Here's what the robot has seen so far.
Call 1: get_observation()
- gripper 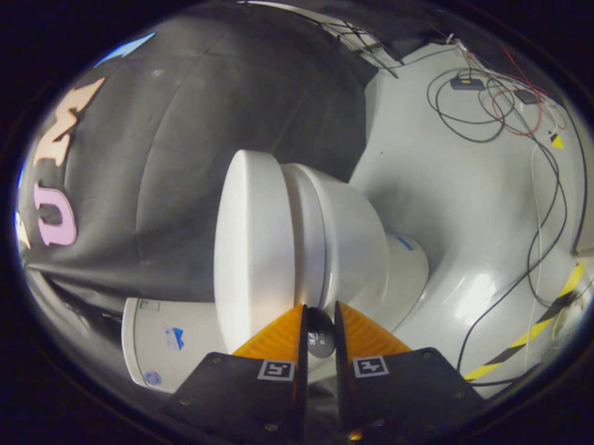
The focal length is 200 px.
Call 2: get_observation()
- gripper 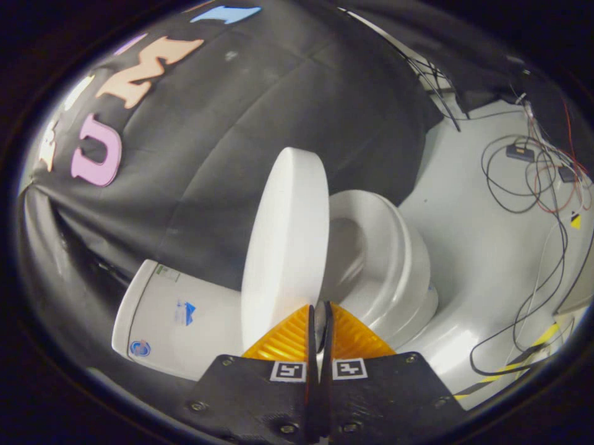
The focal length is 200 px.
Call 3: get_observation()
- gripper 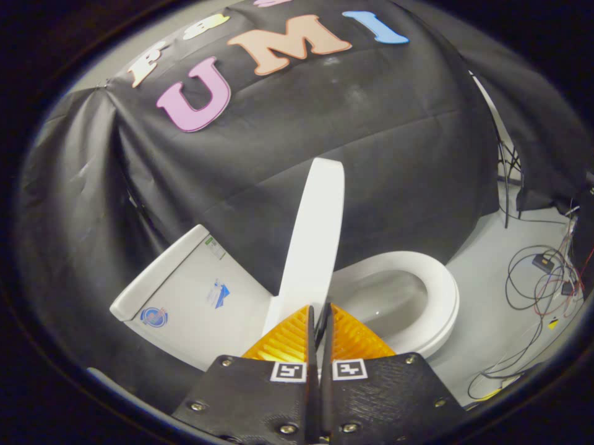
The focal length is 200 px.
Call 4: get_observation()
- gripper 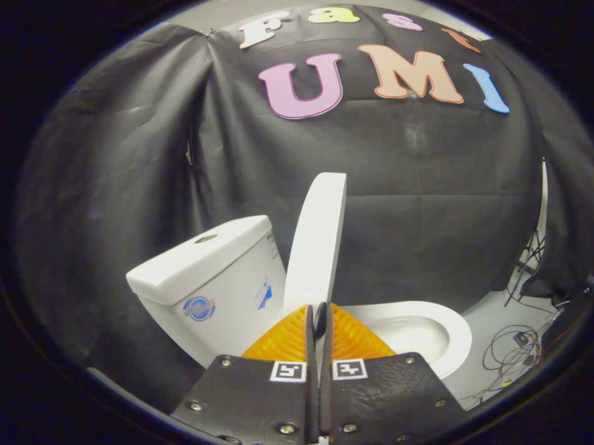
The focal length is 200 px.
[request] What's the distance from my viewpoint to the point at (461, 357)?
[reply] 21.7 centimeters
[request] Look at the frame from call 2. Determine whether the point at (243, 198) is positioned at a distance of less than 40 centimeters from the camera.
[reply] no
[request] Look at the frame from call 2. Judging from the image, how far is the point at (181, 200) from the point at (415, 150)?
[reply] 88.7 centimeters
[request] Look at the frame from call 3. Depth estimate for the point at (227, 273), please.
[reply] 46.5 centimeters
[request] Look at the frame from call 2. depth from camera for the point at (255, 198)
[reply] 64.6 centimeters
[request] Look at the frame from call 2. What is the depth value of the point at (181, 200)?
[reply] 60.6 centimeters
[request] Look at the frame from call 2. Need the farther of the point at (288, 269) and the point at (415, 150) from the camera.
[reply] the point at (415, 150)
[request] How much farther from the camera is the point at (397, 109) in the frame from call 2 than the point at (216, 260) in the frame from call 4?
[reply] 27.6 centimeters
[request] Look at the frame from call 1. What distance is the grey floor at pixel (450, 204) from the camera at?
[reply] 34.6 centimeters
